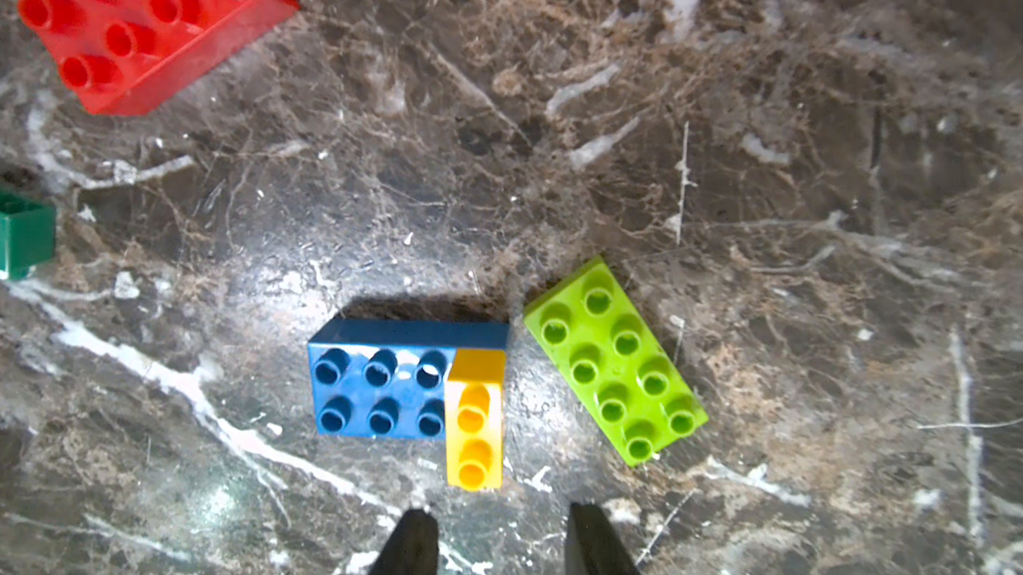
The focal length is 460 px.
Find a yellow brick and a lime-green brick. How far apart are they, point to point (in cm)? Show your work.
Yellow brick: pixel (474, 385), depth ≈ 12.6 cm
Lime-green brick: pixel (584, 322), depth ≈ 15.0 cm
Offset in the image plane ≈ 3.7 cm
Depth offset = 15.0 - 12.6 = 2.4 cm
Distance = √(offset in the image plane² + depth offset²) = √(3.7² + 2.4²) = 4.4 cm
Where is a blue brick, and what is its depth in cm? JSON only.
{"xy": [377, 362], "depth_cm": 14.2}
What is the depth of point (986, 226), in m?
0.142
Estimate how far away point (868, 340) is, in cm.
15.4
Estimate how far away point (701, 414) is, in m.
0.155
